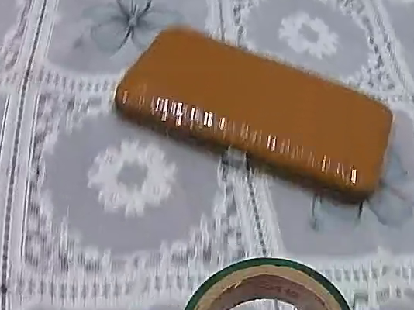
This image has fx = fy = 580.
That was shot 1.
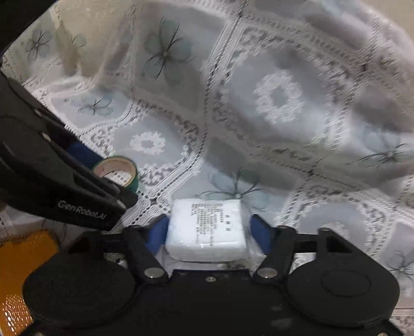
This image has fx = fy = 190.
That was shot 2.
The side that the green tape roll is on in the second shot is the left.
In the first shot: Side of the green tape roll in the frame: right.
